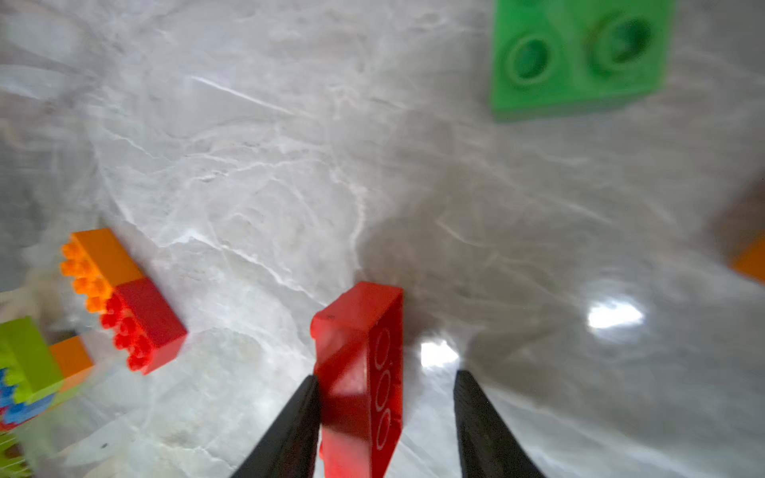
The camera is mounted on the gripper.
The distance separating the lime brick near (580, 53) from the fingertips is 10.4 centimetres.
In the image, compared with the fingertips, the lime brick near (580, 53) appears higher.
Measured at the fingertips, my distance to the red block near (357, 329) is 2.9 centimetres.
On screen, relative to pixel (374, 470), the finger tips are higher.
